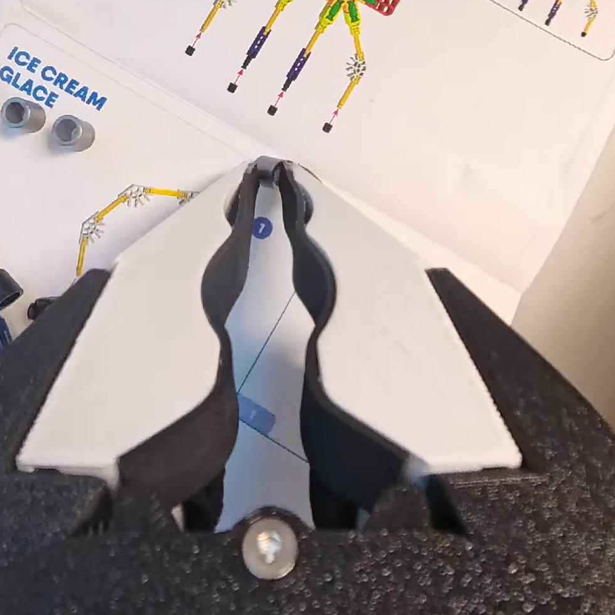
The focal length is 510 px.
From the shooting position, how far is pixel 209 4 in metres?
0.15

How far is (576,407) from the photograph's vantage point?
76mm

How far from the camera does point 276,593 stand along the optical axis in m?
0.05

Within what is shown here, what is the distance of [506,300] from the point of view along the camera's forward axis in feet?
0.54

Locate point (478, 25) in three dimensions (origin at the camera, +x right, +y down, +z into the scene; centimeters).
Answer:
(5.6, -9.4, 15.7)

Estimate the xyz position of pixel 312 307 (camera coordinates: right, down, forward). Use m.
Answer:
(0.000, -0.001, 0.111)

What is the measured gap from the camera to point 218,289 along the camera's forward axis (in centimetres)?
9.7

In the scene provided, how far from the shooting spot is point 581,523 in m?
0.07

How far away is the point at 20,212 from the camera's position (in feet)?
0.49

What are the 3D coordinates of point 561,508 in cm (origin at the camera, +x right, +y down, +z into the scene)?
(2.9, 2.2, 6.6)

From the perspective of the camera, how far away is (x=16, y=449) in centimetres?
6.7

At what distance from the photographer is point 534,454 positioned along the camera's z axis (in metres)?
0.07
